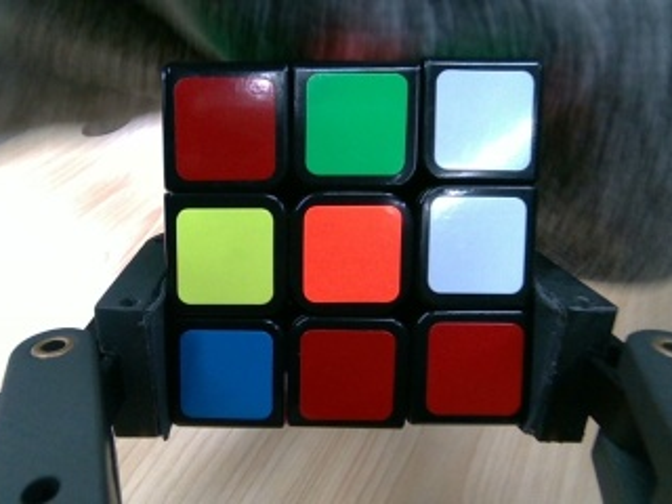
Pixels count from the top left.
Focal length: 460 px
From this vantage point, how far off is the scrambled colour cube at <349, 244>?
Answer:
7.9 cm
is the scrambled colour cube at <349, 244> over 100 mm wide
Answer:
No
